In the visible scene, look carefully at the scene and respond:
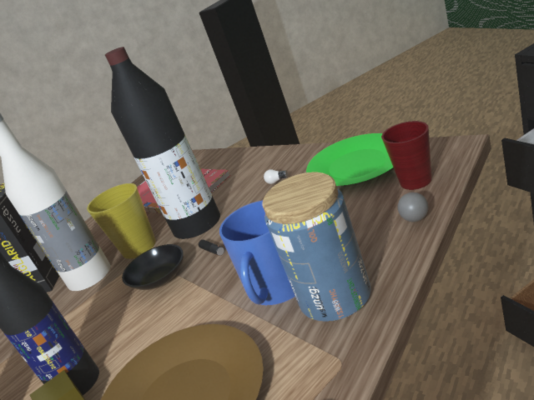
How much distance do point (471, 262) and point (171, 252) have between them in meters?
1.44

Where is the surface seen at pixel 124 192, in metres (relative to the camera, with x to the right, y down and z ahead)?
(-0.240, -0.012, 0.906)

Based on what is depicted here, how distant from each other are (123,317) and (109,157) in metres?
2.74

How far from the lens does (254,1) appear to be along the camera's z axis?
349.3 centimetres

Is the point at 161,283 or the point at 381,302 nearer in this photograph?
the point at 381,302

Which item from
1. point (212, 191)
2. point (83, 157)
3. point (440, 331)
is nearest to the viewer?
point (212, 191)

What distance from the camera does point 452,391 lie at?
1.53 metres

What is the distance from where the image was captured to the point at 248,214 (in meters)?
0.70

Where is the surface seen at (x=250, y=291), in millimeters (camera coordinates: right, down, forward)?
(-19, 105, 617)

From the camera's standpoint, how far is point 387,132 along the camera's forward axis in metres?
0.79

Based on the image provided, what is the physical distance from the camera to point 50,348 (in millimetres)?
608

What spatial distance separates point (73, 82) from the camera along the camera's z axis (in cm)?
311.8

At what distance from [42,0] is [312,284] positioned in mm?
2914

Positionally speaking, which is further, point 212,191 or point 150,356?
point 212,191

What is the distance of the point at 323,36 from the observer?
380.8cm

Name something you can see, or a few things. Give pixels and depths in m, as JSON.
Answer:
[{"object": "battery", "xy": [211, 247], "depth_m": 0.811}, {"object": "bulb", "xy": [274, 176], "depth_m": 0.938}]

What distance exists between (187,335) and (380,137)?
49.5cm

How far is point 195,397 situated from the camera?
0.57 m
